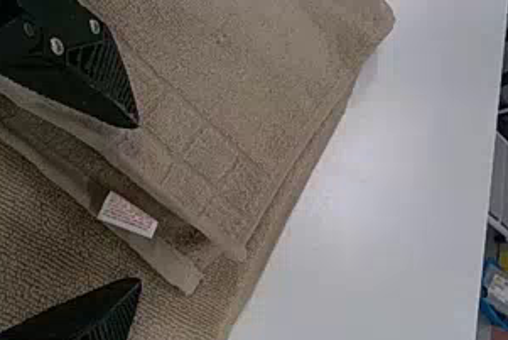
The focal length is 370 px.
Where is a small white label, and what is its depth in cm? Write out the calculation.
Location: (120, 215)
Edges: (103, 204), (154, 230)
Span in pixels = sqrt((154 - 103)^2 + (230 - 204)^2) = 57 px
Physical span ≈ 2.7 cm
Distance = focal length * physical span / span in pixels = 370 * 2.7 / 57 = 17.5 cm
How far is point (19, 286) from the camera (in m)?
0.16
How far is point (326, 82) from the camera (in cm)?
27.6
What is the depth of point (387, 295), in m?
0.30
